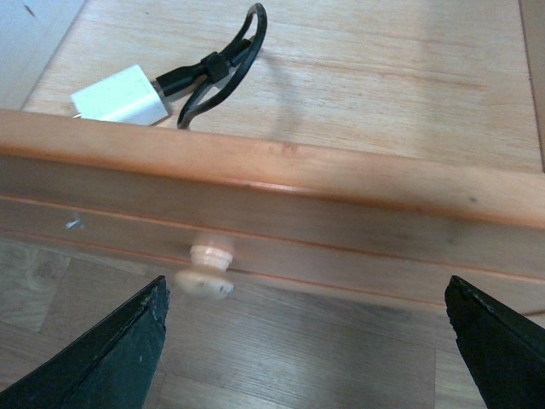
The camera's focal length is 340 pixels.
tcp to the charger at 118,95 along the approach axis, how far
13.6 centimetres

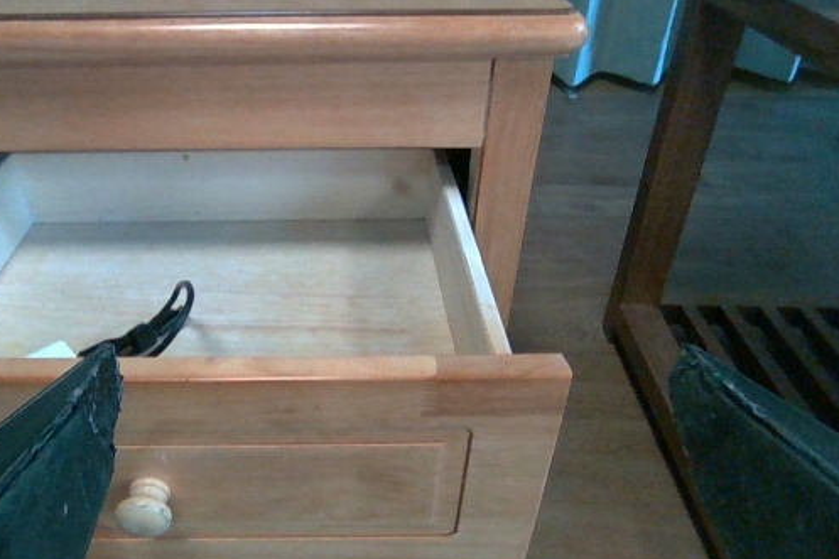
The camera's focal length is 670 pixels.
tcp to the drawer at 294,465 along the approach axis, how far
12.8 centimetres

